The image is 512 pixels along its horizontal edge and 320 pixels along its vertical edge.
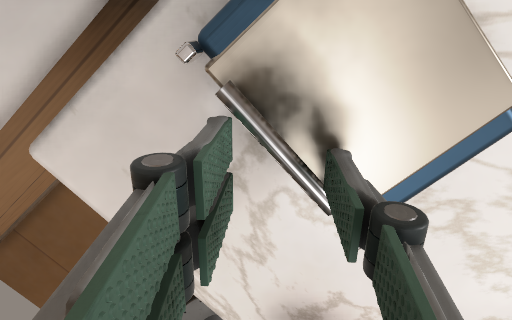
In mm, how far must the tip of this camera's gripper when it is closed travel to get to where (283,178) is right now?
88

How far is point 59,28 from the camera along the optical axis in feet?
0.657

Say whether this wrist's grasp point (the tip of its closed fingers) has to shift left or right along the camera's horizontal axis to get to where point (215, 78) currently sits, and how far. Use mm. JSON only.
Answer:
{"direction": "left", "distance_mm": 34}

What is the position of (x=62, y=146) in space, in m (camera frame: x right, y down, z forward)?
(-0.152, -0.011, 0.261)

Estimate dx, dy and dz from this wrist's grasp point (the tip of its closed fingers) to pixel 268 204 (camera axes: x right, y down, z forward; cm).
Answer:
(-0.1, 2.3, 9.6)

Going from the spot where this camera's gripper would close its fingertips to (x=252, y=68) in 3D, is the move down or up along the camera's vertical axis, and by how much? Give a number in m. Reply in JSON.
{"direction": "up", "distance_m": 0.063}

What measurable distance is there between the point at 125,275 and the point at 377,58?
159mm

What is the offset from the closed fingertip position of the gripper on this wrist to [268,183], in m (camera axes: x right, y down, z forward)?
(-0.002, 0.006, 0.089)

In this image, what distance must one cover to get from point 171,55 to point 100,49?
239mm

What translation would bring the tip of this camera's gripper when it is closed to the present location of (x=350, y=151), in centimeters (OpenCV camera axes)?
(4.4, -1.8, 2.1)

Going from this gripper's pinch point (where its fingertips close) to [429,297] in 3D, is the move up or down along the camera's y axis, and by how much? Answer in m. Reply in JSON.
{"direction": "down", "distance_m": 0.022}

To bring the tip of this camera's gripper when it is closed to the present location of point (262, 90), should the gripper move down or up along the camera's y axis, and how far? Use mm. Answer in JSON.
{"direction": "up", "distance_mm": 52}

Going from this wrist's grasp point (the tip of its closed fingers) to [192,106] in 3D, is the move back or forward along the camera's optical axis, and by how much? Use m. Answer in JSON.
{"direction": "forward", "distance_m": 0.069}

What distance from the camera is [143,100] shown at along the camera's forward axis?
0.244 m

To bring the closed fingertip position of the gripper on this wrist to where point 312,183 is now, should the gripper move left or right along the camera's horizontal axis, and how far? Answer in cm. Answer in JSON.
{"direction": "right", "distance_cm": 2.2}

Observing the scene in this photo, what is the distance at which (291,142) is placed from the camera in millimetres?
195

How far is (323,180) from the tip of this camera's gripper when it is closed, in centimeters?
4.1

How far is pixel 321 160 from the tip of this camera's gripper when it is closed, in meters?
0.038

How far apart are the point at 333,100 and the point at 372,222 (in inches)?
3.29

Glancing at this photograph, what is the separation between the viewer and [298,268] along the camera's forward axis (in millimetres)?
293
